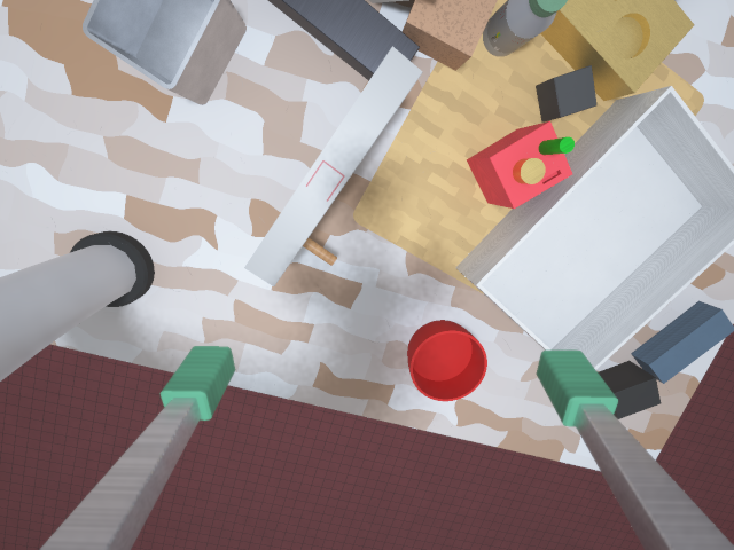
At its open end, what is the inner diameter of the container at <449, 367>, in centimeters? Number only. 9.2
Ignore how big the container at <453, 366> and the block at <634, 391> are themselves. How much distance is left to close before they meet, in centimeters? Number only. 17.6
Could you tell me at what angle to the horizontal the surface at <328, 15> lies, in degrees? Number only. 0
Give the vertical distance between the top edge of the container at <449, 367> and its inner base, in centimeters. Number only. 4.0
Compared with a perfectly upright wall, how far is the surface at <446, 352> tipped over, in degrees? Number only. 90
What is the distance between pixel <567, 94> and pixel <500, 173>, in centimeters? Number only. 11.9
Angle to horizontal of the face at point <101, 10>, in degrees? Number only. 89
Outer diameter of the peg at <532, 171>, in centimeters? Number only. 2.5
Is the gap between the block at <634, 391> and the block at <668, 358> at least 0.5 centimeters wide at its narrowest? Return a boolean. True
